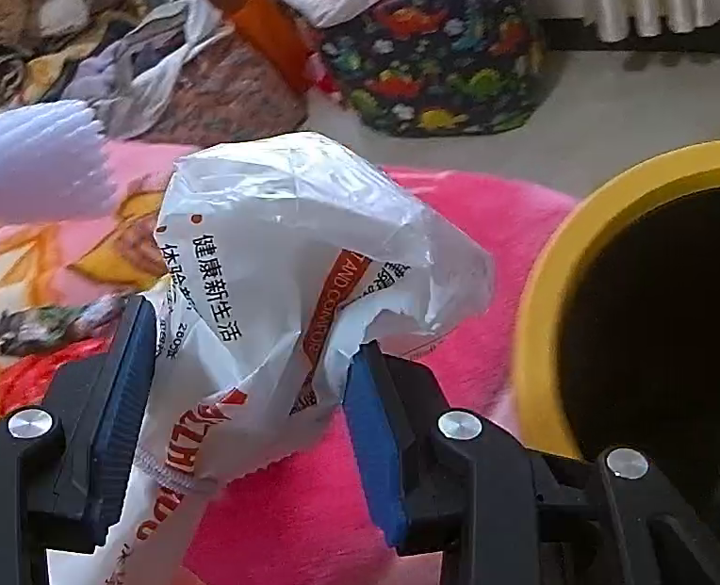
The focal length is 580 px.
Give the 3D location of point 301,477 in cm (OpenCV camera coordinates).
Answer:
(-2.6, 9.3, 27.9)

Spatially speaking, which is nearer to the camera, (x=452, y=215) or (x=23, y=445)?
(x=23, y=445)

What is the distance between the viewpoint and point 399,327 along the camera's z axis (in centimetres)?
11.5

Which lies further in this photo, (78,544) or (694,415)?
(694,415)

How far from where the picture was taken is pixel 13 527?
5.7 cm

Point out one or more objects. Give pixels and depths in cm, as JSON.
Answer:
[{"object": "white plastic bag", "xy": [296, 270], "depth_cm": 11.2}]

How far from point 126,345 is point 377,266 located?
0.050 meters

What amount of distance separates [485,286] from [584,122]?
48.92 inches

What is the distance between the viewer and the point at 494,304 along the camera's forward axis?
327mm

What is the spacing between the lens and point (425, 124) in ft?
4.238

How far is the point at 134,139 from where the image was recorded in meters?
1.314

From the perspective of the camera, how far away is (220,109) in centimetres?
138.1

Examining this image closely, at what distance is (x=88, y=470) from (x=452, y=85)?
1.220 meters

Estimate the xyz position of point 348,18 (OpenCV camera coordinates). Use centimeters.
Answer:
(-1.1, -55.1, 108.2)

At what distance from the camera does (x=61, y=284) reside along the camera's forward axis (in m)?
0.438

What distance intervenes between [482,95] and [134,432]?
1231mm

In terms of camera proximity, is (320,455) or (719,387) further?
(719,387)

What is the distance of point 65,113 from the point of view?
198 millimetres
